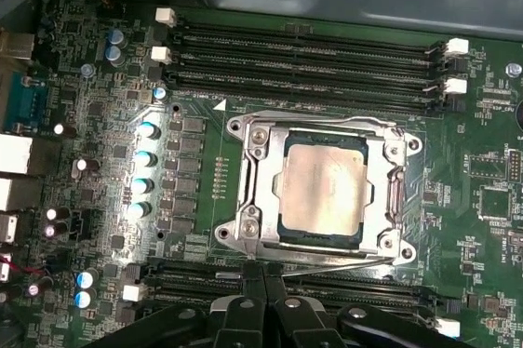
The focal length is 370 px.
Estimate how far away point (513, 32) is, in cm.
19.3
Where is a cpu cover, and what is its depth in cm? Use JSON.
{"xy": [260, 188], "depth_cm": 18.5}
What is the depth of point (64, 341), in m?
0.18
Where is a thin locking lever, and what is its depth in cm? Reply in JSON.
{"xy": [341, 267], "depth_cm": 18.5}
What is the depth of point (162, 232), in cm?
18.9
